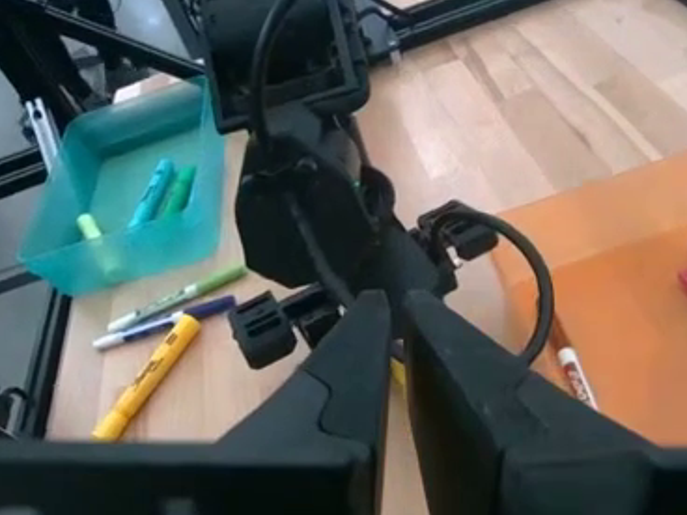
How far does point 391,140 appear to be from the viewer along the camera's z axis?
2.093ft

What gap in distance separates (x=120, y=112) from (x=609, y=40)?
0.580 m

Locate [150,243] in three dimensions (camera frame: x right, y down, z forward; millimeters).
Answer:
(-182, -14, 574)

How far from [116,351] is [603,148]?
0.473m

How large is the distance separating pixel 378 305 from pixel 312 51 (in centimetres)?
23.2

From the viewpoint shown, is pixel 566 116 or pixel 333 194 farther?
pixel 566 116

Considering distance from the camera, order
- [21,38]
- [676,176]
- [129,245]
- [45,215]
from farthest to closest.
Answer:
[21,38], [45,215], [129,245], [676,176]

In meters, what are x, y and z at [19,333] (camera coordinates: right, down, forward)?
(-1.034, 0.240, 1.956)

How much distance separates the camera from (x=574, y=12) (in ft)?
2.299

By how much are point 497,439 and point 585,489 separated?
1.7 centimetres

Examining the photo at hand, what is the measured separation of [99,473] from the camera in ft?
0.115

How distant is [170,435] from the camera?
47.1 centimetres

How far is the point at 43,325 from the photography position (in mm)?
603

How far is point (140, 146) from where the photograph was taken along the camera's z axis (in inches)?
30.68

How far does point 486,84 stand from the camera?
2.149 ft

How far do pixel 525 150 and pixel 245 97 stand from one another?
0.336 m

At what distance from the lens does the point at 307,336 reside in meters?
0.375

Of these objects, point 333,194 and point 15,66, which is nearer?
point 333,194

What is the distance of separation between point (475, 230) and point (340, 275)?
13.8cm

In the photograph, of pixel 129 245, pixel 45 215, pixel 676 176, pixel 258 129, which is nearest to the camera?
pixel 258 129

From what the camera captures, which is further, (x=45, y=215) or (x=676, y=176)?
(x=45, y=215)

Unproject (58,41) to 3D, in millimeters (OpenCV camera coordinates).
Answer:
(-369, -280, 777)

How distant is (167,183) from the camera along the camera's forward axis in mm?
695
